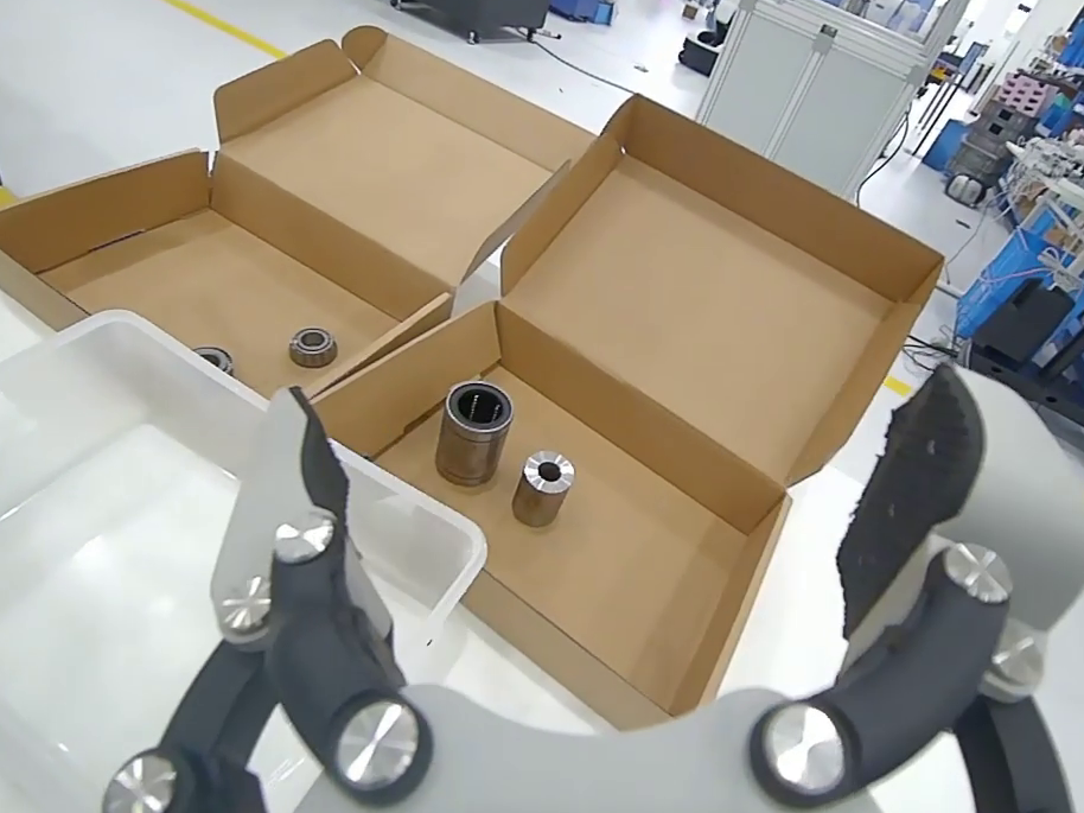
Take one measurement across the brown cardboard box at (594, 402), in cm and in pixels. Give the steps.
Physical span ≈ 43.8 cm
Edges: (478, 615), (735, 144)
Span in the image = √((735 - 478)² + (615 - 144)²) = 537 px
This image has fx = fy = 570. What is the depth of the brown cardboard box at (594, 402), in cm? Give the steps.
Depth = focal length × physical span / span in the image = 570 × 43.8 / 537 = 46.5 cm
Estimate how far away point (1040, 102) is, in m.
3.776
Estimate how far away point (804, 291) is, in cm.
51.3
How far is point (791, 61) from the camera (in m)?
2.517
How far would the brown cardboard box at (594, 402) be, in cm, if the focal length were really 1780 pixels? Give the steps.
Depth = focal length × physical span / span in the image = 1780 × 43.8 / 537 = 145.2 cm
